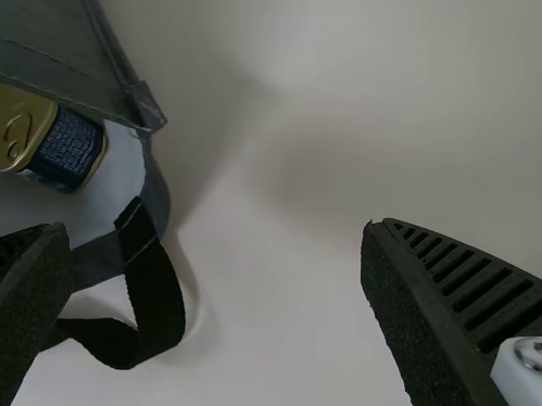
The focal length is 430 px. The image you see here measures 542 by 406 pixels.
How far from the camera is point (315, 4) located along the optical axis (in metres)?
0.245

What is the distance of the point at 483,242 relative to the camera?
17.6 centimetres

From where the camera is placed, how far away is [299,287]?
198 millimetres

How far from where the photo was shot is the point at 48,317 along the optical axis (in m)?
0.098

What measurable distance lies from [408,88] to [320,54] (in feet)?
0.173

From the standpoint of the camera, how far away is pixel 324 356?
0.184 m

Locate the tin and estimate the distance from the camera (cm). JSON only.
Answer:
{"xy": [0, 125], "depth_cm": 24.4}

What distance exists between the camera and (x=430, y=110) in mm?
202

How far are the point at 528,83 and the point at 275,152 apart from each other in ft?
0.385

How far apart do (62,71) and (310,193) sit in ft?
0.395

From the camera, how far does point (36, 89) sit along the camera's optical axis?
13.7cm

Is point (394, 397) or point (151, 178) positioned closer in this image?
point (394, 397)

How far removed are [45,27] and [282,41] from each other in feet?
0.412

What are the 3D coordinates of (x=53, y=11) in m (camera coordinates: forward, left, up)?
(0.196, 0.103, 0.091)

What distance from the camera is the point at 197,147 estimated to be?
244mm

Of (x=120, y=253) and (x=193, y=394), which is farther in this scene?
(x=120, y=253)

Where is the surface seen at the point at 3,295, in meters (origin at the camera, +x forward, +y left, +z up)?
(0.080, 0.052, -0.018)

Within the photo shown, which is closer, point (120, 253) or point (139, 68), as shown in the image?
point (120, 253)
